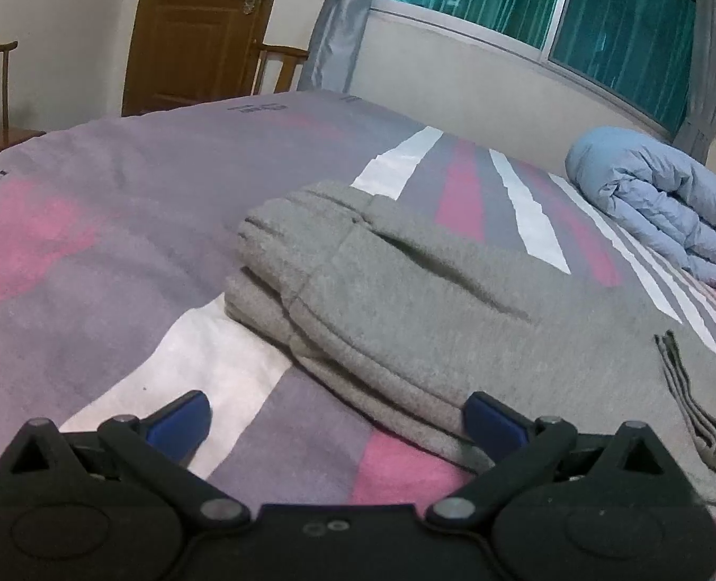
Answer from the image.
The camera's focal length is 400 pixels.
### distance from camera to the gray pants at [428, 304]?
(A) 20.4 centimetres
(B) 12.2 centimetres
A

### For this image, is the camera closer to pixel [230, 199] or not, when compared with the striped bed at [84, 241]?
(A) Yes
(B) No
B

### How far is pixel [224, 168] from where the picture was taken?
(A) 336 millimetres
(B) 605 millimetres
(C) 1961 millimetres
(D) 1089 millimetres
A

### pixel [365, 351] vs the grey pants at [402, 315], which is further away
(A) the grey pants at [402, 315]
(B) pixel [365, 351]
A

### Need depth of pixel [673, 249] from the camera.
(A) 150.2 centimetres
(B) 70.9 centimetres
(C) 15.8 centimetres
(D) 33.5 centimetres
B

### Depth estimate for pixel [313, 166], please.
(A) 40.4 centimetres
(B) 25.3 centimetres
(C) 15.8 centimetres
A

